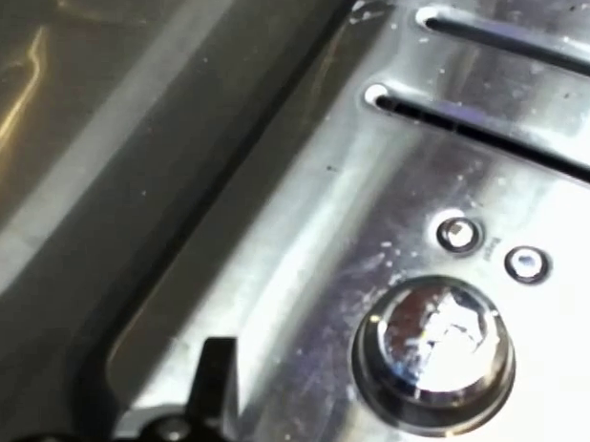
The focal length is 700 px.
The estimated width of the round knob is 3.8 cm.
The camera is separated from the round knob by 17.2 cm.
